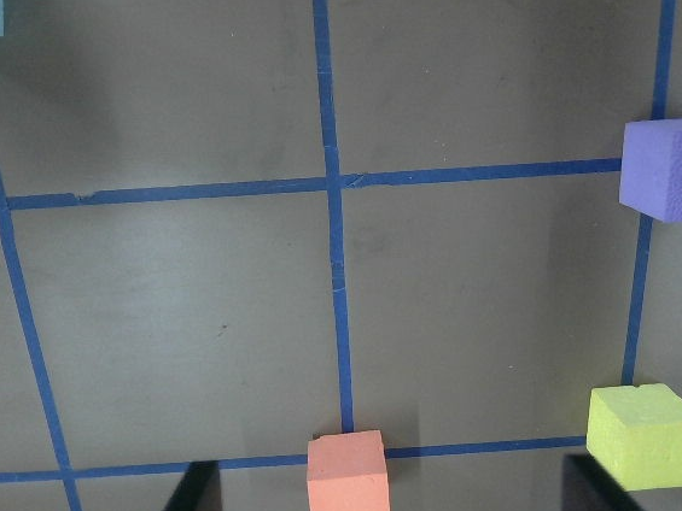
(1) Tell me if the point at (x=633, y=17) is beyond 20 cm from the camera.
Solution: Yep.
